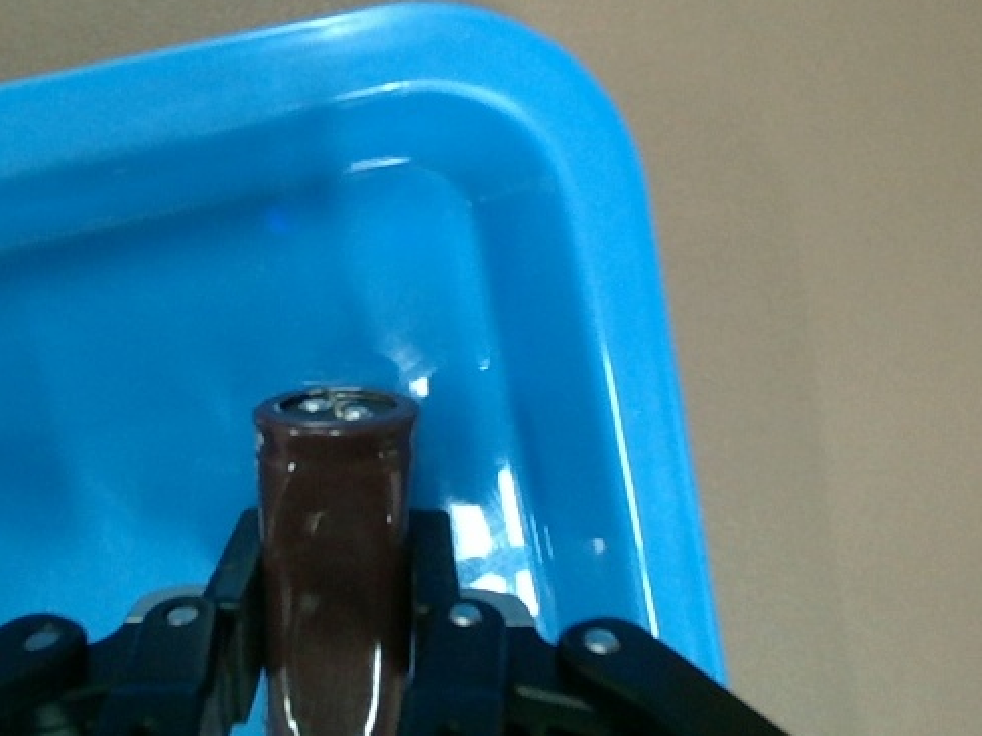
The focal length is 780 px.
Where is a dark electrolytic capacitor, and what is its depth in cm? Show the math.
Position in the image: (333, 442)
Edges: (265, 575), (408, 575)
Apparent size = 408 − 265 = 143 px
Real size ≈ 2.4 cm
Depth = focal length × real size / apparent size = 780 × 2.4 / 143 = 13.1 cm
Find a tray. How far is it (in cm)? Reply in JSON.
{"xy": [37, 291], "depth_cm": 14.6}
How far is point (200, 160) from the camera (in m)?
0.13
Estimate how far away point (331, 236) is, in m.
0.15
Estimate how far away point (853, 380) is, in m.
0.17
